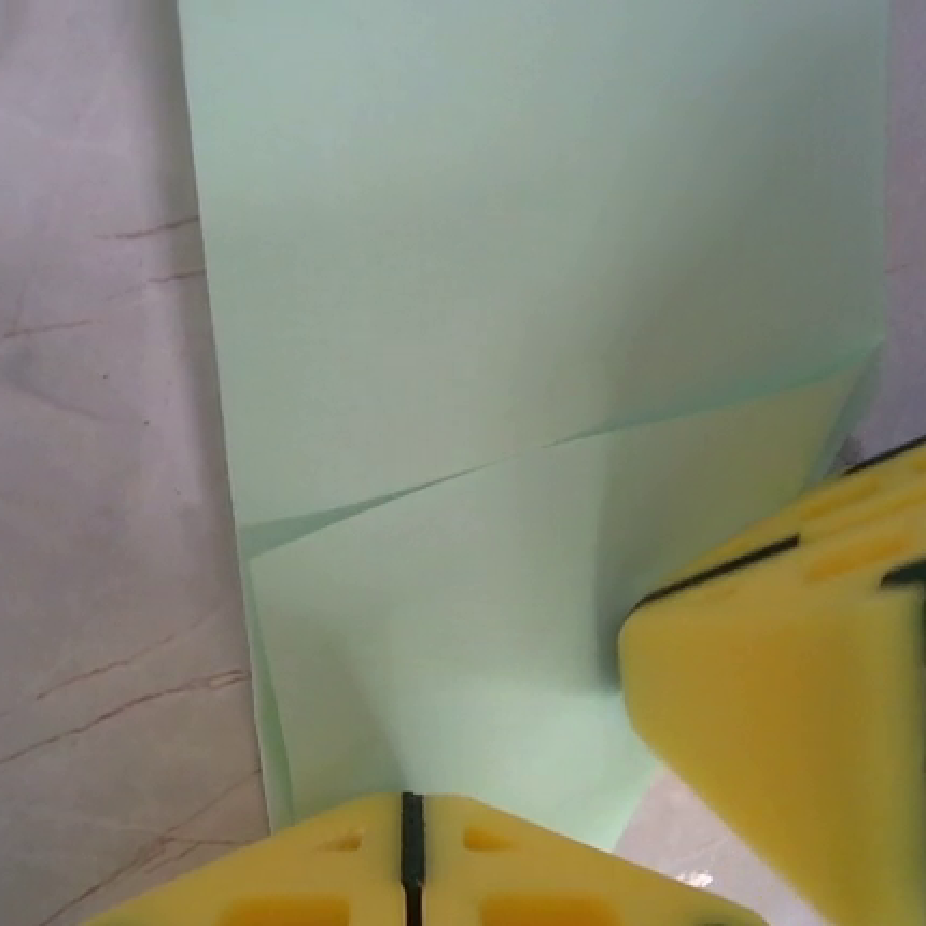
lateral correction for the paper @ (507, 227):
1 cm to the right
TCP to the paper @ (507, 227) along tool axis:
3 cm
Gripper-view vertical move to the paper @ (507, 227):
up
